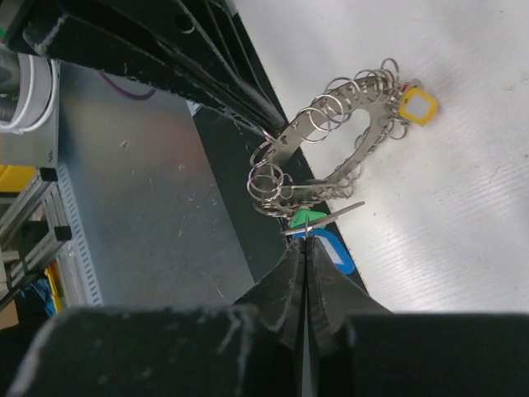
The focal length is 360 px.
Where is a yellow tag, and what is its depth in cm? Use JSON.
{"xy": [419, 105], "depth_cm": 27.1}
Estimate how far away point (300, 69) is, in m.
0.379
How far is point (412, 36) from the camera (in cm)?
31.5
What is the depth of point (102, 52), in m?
0.148
